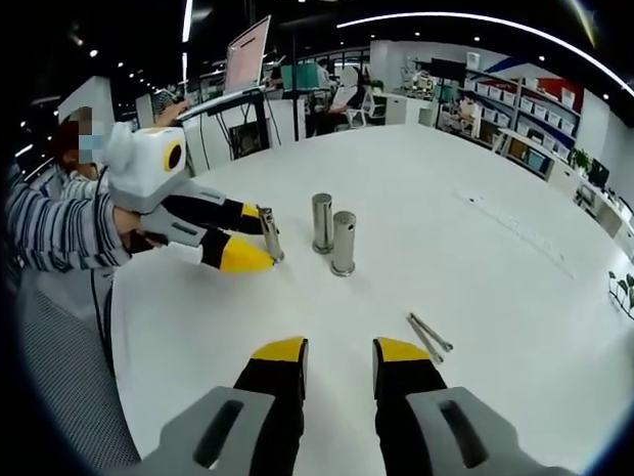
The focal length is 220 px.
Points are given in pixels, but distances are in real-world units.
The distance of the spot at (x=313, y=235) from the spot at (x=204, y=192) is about 13.9 cm.
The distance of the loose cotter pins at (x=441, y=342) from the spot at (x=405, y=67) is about 599.6 cm.
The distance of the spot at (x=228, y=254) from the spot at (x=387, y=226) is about 19.6 cm.
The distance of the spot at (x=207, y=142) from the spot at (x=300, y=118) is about 91.0 cm.
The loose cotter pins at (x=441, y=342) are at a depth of 14.8 cm.
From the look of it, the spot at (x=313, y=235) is 26.6 cm from the camera.
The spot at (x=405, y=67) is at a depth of 375.7 cm.
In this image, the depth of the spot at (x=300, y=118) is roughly 188.1 cm.
